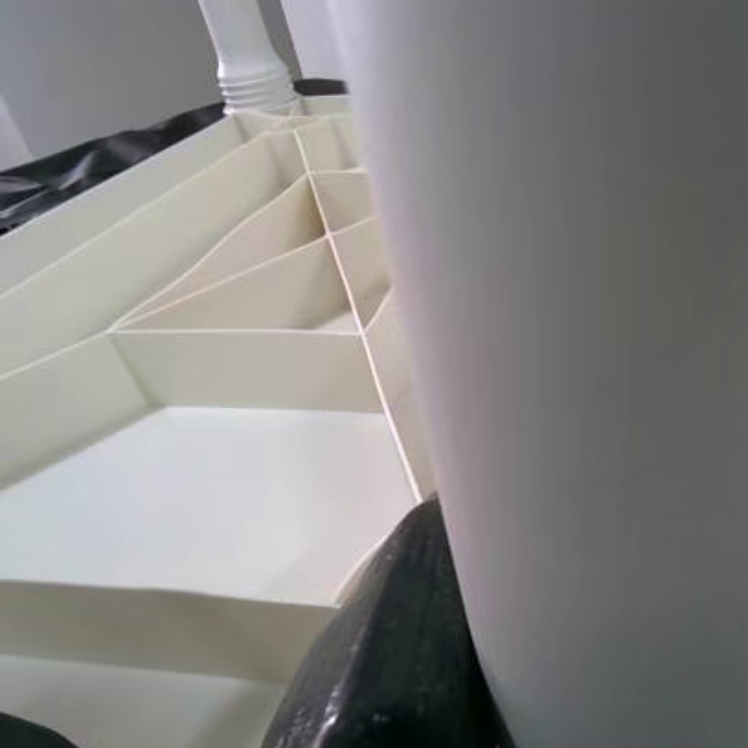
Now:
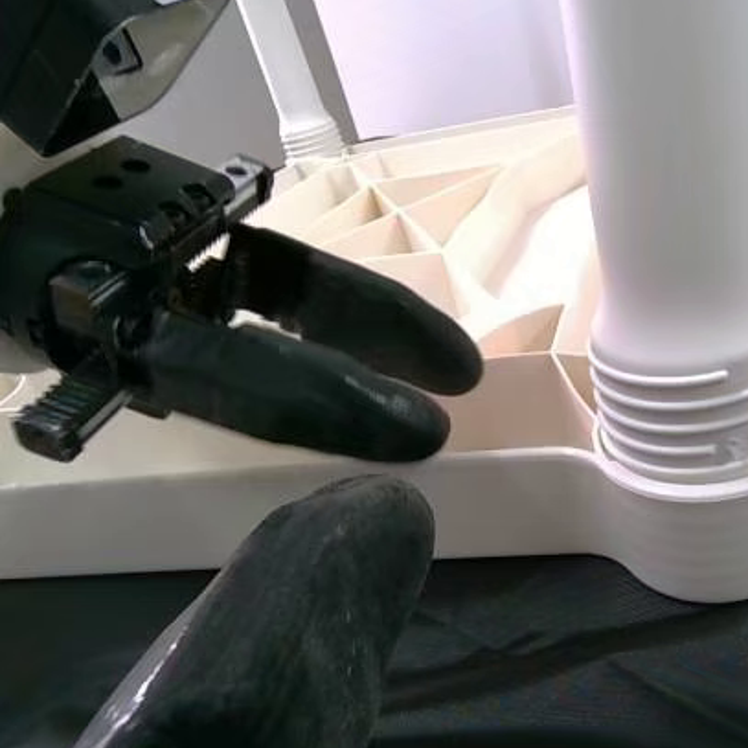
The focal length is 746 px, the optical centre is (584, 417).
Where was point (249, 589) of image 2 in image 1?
on the gripper
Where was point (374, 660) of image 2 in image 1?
on the gripper
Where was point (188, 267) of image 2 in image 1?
out of view
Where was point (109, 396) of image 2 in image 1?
out of view
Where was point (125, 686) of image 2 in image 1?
on the gripper
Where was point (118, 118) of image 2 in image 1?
out of view
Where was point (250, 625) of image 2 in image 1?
on the gripper
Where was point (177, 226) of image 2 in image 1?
out of view
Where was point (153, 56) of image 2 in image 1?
out of view
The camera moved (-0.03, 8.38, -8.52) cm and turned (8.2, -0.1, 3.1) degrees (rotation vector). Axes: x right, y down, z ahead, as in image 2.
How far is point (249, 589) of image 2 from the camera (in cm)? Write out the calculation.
Same point in image 1: it moves with the camera, so can't triangulate
Depth by eye ≈ 6.5 cm
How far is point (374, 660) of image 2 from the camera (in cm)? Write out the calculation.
Same point in image 1: it moves with the camera, so can't triangulate
Depth by eye ≈ 7.7 cm
